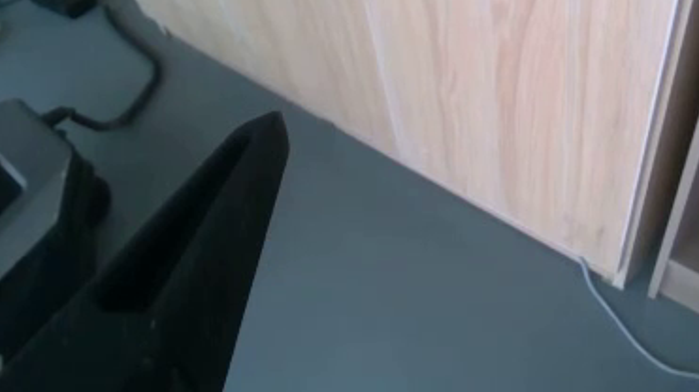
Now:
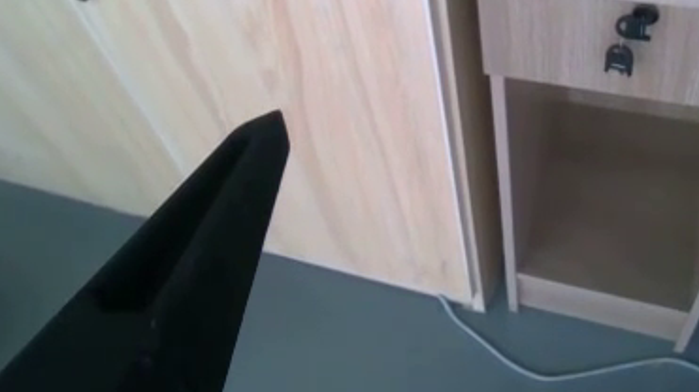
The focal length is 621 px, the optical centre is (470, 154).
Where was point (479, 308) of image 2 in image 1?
[618, 284]
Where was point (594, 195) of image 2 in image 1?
out of view
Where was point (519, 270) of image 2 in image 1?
[672, 257]
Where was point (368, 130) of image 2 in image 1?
[576, 80]
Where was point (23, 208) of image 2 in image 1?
[233, 89]
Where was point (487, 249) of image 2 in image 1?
[647, 228]
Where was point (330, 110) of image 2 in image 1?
[547, 52]
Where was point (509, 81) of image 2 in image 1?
out of view
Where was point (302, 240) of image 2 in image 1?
[468, 174]
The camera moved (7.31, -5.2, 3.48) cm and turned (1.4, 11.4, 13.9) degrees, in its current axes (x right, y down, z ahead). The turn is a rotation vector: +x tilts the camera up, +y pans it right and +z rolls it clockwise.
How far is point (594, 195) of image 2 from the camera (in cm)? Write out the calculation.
Same point in image 1: out of view, so can't triangulate
Depth by eye ≈ 101.7 cm
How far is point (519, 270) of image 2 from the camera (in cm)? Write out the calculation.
Same point in image 1: (672, 257)
Lens distortion: small
Without the rotation = (672, 257) rotated by (-1.4, -11.4, -13.9) degrees = (563, 233)
Parallax in x = 563 − 519 = 44 px
Pixels from centre = 563 − 470 = 93 px
Depth = (focal length × move right − pixels from centre × move ahead) / parallax = (621 × 7.31 − 93 × 3.48) / 44 = (4539.51 − 323.64) / 44 = 4215.87 / 44 = 95.8 cm
